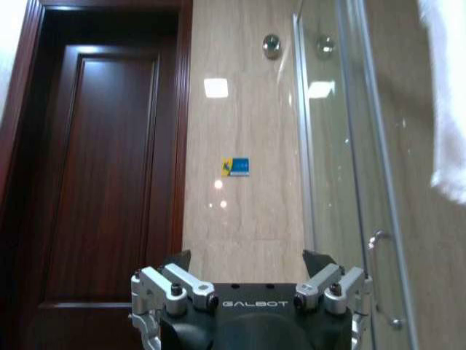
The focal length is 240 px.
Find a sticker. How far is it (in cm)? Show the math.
Location: (234, 167)
Opposite edges: (222, 167), (248, 167)
Apparent span = 248 − 222 = 26 px
True span ≈ 10.5 cm
Depth = focal length × true span / apparent span = 240 × 10.5 / 26 = 96.9 cm
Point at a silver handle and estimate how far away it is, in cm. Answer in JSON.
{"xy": [381, 235], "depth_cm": 50.6}
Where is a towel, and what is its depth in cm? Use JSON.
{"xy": [444, 16], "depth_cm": 35.8}
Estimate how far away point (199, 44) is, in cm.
106.8
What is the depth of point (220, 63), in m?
1.048
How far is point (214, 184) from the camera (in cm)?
93.4
